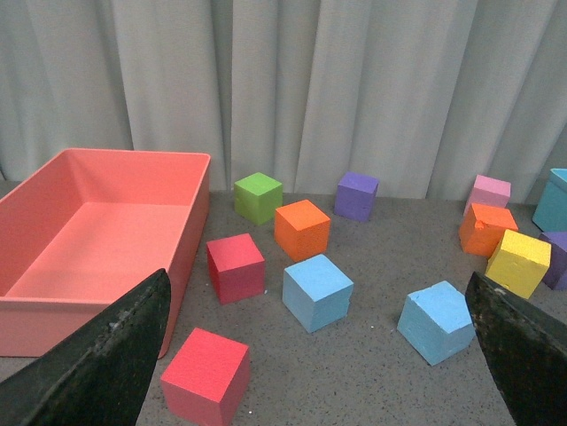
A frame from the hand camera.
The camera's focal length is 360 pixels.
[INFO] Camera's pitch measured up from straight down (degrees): 58
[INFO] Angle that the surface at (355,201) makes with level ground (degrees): 87
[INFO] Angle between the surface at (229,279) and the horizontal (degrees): 88
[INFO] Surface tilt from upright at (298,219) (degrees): 87
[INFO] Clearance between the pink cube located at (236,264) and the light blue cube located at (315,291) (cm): 2.7
